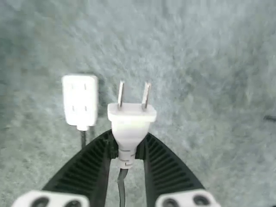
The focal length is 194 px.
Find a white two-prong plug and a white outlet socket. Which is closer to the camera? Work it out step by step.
White two-prong plug: pixel (130, 117), depth ≈ 10.5 cm
White outlet socket: pixel (80, 106), depth ≈ 19.1 cm
Depths: 10.5 < 19.1
Closer: white two-prong plug
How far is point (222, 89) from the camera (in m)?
0.208
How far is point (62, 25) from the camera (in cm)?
18.1
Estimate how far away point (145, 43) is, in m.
0.188
